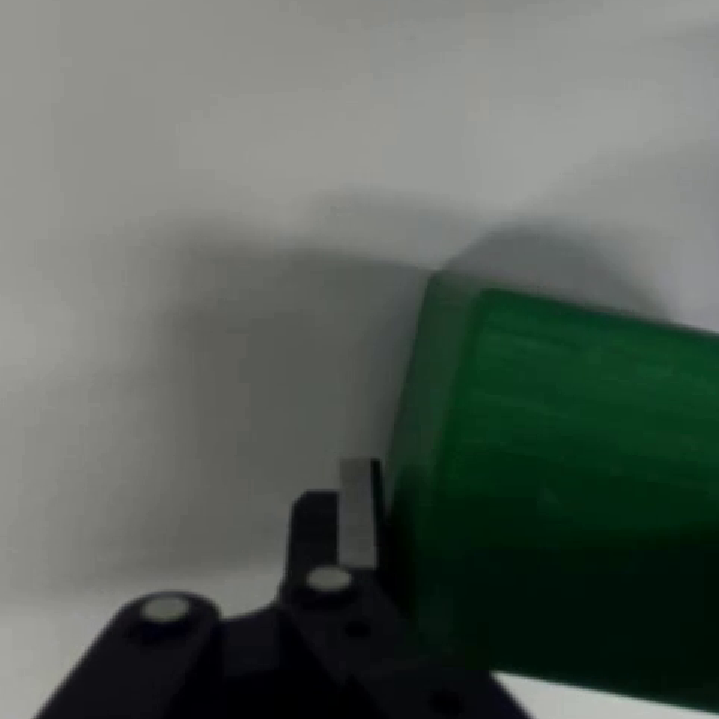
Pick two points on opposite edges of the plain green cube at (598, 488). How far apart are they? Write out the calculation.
True size ≈ 5.2 cm
Endpoints: (553, 681), (638, 318)
Apparent size = √((638 − 553)² + (681 − 318)²) = 373 px
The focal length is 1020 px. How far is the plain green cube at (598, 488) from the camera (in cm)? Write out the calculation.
Depth = focal length × true size / apparent size = 1020 × 5.2 / 373 = 14.2 cm
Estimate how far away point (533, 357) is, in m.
0.135
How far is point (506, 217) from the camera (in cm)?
17.7
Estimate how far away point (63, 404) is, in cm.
17.0
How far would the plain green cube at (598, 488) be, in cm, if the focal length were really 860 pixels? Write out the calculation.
Depth = focal length × true size / apparent size = 860 × 5.2 / 373 = 12.0 cm
